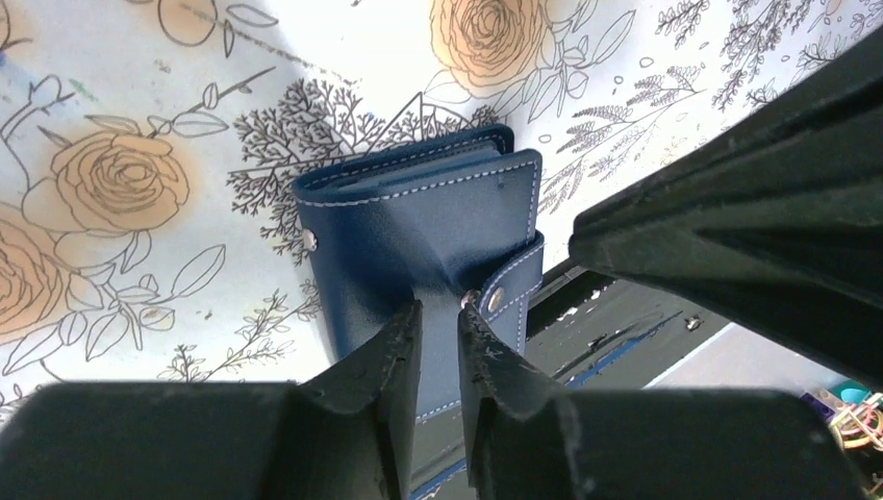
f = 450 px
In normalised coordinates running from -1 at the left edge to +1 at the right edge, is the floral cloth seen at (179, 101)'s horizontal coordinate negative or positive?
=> Negative.
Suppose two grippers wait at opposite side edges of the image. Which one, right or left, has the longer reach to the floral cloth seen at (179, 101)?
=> Right.
